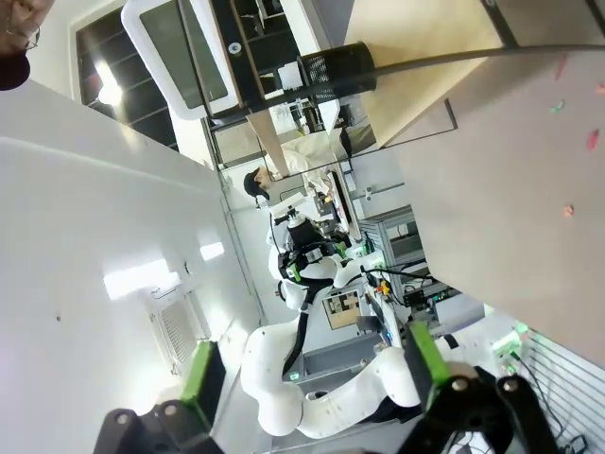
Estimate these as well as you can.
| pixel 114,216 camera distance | 249 cm |
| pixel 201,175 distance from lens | 502 cm |
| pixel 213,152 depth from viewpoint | 571 cm |
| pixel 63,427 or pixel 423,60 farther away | Pixel 63,427 |
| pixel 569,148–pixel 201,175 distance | 514 cm |
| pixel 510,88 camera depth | 37 cm |
